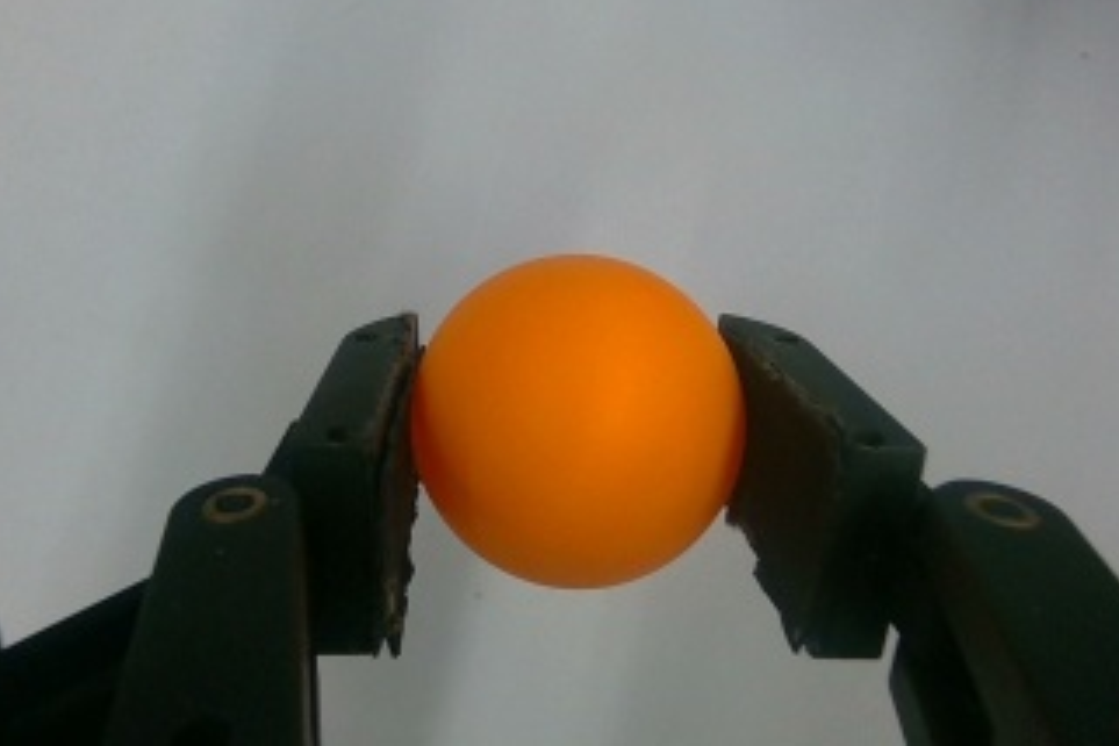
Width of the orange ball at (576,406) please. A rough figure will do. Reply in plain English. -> The real width of the orange ball at (576,406) is roughly 4 centimeters.
